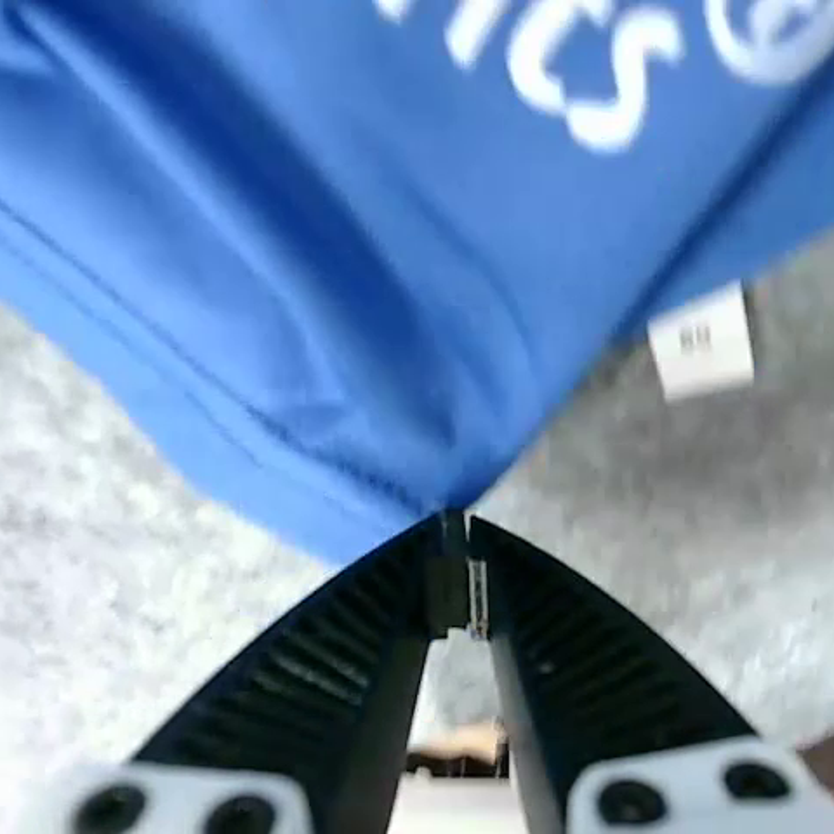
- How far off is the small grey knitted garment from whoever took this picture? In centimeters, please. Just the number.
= Not visible
- Quick check: width of the small white tag? In centimeters, please. Just the number.
= 1.7
